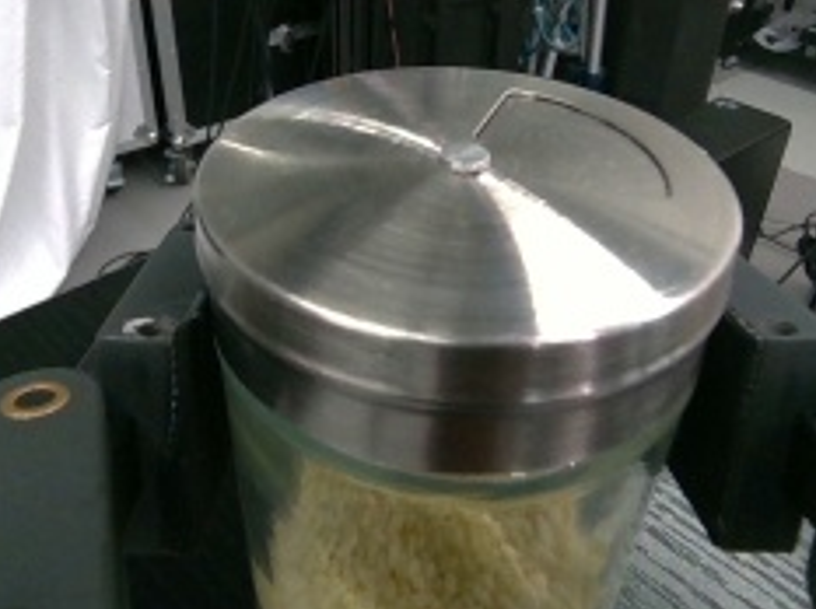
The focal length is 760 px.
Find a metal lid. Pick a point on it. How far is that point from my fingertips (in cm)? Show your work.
Where the fingertips would meet: pixel (420, 262), depth ≈ 11.2 cm
Metal lid: pixel (467, 243), depth ≈ 7.0 cm
Forward = object depth − fingertip depth = 7.0 − 11.2 = -4.2 cm
Right of the fingertips ≈ 0.1 cm
Down from the fingertips ≈ -0.4 cm
Straight-line distance = √(forward² + right² + down²) = √((-4.2)² + 0.1² + (-0.4)²) = 4.2 cm
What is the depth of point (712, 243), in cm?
7.1
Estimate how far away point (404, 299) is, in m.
0.064
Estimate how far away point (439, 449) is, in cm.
6.5
